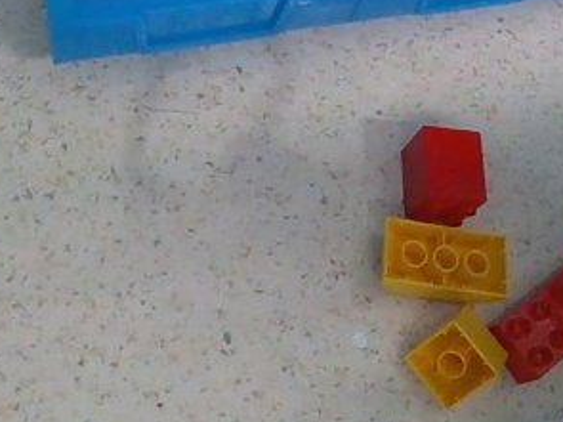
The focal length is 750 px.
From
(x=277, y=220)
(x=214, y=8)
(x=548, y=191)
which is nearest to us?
(x=214, y=8)

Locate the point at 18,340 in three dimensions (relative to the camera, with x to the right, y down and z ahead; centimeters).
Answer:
(-11.3, 5.5, 32.5)

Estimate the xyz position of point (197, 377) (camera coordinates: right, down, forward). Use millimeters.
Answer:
(-37, 73, 336)

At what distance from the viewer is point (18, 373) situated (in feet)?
1.055

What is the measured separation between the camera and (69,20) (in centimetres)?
32.0

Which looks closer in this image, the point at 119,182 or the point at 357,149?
the point at 119,182

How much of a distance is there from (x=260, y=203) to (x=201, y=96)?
0.065 m

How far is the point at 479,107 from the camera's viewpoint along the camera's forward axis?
0.419m

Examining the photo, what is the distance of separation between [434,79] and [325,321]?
0.156m

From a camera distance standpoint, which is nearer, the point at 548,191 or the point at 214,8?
the point at 214,8

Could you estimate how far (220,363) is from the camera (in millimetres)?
340

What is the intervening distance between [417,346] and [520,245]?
0.084 metres

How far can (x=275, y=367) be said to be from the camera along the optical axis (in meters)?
0.345

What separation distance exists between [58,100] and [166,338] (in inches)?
5.07

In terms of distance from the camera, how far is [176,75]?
1.262ft

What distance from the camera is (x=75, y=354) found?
0.328 meters

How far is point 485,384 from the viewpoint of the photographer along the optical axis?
33.2 centimetres

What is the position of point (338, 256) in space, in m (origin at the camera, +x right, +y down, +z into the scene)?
(0.029, 0.022, 0.370)

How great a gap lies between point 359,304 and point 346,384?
3.9 centimetres

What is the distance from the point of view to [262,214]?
0.369 m

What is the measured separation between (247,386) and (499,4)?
257 millimetres

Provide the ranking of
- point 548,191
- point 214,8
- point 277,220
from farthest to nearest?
point 548,191, point 277,220, point 214,8

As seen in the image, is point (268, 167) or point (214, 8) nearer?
point (214, 8)
